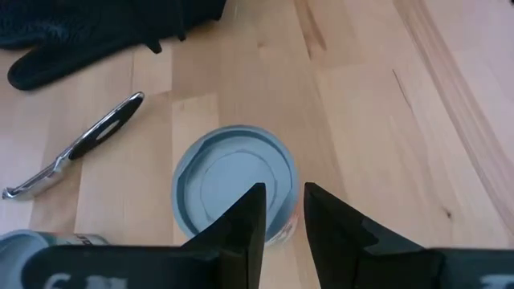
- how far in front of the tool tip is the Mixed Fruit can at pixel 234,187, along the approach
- The Mixed Fruit can at pixel 234,187: 0.9 in.
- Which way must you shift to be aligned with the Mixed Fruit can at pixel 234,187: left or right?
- Confirmed: left.
